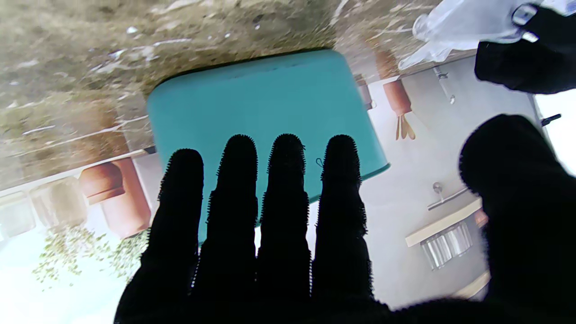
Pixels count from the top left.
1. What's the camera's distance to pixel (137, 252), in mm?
521 mm.
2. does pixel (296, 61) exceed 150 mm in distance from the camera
Yes.
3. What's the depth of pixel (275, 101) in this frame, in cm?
23.7 cm.
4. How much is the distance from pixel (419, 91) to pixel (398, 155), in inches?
8.9 in.
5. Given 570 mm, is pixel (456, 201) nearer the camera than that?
No.
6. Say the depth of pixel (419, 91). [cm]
75.9 cm.
